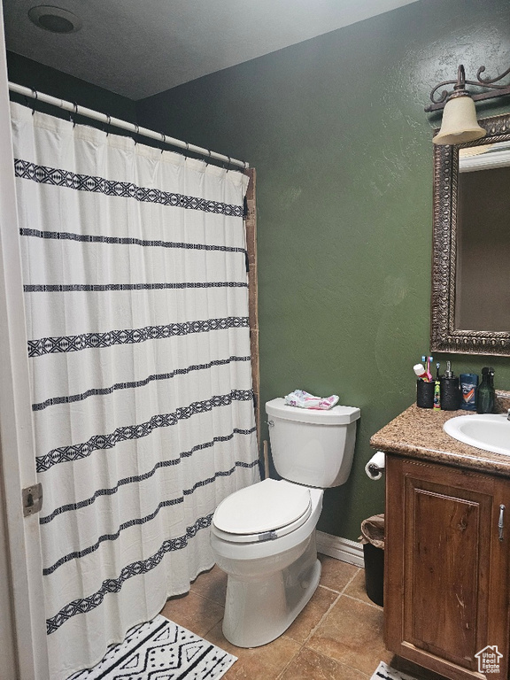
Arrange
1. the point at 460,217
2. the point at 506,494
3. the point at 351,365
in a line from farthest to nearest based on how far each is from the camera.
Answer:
the point at 351,365 → the point at 460,217 → the point at 506,494

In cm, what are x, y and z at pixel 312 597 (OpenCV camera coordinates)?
(26, 116, 212)

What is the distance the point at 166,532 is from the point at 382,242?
64.2 inches

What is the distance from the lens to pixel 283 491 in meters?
2.07

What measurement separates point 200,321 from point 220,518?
891 millimetres

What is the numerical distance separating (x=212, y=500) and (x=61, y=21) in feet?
7.66

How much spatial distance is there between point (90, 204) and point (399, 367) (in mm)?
1472

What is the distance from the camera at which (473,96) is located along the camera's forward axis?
6.02ft

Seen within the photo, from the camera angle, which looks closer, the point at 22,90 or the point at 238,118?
the point at 22,90

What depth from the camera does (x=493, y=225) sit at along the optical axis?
187 centimetres

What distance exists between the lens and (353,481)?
91.6 inches

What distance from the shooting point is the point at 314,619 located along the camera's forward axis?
6.50 feet

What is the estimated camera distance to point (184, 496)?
2211 mm

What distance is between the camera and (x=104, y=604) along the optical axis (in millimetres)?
1805

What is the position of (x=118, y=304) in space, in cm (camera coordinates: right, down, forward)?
(-54, -14, 184)

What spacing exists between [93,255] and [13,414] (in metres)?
1.02

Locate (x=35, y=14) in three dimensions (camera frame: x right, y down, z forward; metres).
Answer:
(-0.94, -1.39, 2.01)

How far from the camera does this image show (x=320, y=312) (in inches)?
92.7

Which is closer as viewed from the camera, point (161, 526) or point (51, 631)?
point (51, 631)

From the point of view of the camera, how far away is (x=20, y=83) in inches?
92.5

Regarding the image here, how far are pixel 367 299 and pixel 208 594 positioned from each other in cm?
155

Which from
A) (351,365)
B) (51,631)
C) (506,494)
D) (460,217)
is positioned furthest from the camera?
(351,365)

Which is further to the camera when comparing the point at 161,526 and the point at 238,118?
the point at 238,118
